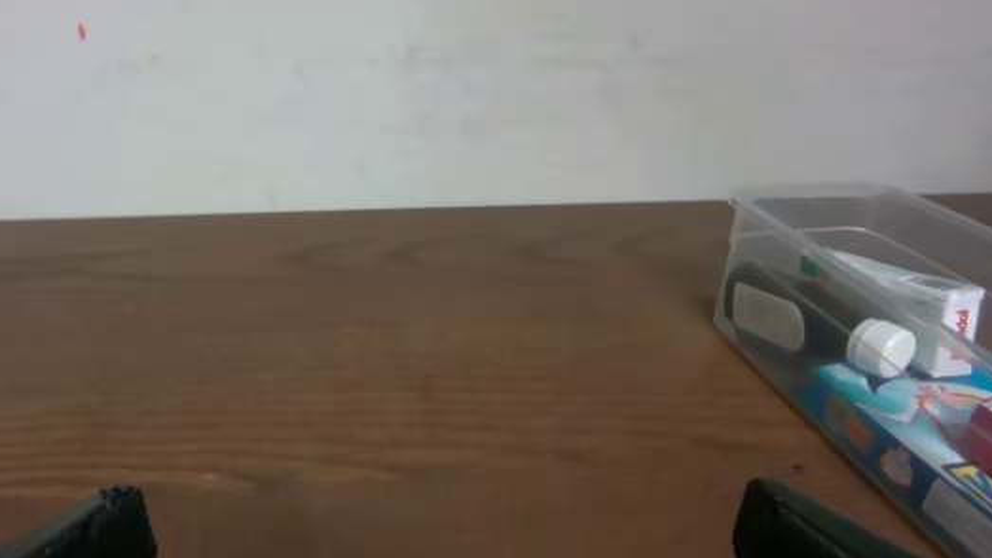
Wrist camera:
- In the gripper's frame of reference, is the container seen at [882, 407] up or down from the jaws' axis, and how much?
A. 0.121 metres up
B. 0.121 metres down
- B. 0.121 metres down
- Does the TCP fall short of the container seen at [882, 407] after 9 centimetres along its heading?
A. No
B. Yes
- B. Yes
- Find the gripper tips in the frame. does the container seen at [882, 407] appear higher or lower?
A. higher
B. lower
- A. higher
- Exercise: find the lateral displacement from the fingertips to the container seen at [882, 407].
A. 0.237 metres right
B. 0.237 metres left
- A. 0.237 metres right
